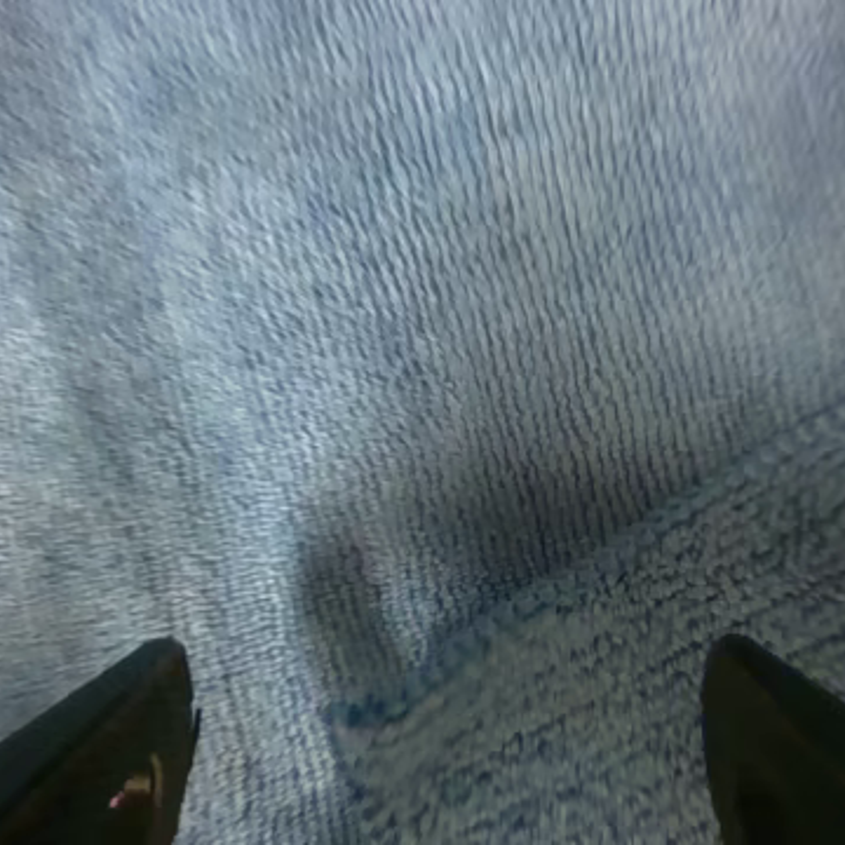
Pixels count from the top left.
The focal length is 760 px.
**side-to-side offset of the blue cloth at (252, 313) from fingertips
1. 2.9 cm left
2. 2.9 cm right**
1

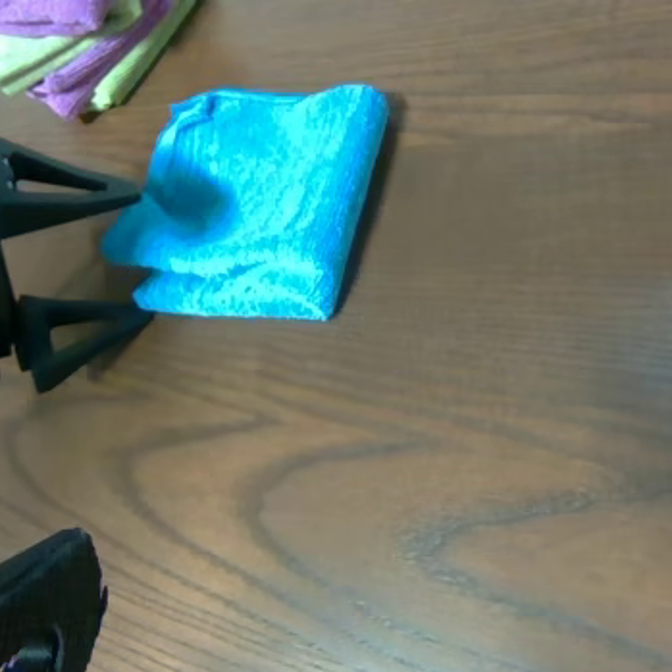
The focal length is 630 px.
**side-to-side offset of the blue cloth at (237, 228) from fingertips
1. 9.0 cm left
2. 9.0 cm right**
1

